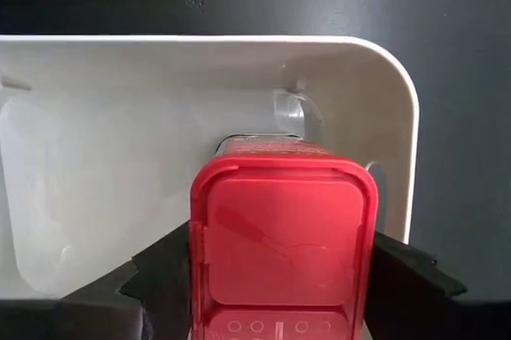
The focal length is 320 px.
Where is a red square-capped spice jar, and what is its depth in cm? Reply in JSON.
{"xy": [282, 222], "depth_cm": 7.7}
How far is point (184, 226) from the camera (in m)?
0.099
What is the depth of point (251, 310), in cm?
8.2
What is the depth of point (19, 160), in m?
0.179
